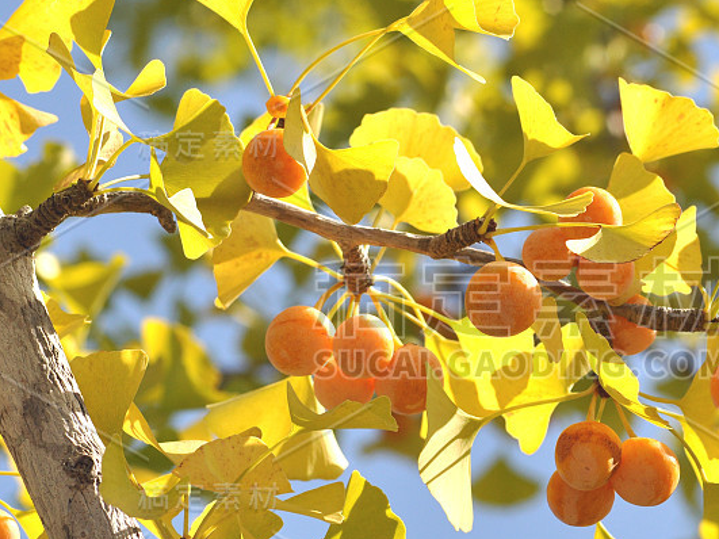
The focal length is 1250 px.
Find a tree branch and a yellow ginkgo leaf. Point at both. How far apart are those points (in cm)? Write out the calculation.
Tree branch: pixel (469, 255), depth ≈ 46.3 cm
Yellow ginkgo leaf: pixel (419, 140), depth ≈ 49.9 cm
Offset across the image ≈ 5.2 cm
Depth offset = 49.9 - 46.3 = 3.6 cm
Straight-line distance = sqrt(offset across the image^2 + depth offset^2) = sqrt(5.2^2 + 3.6^2) = 6.3 cm
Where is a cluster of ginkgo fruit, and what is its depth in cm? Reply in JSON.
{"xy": [607, 473], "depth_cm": 43.8}
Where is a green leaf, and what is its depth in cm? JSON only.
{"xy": [448, 455], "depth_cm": 43.2}
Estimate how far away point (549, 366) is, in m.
0.451
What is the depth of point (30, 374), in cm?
41.6
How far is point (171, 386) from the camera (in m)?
0.666
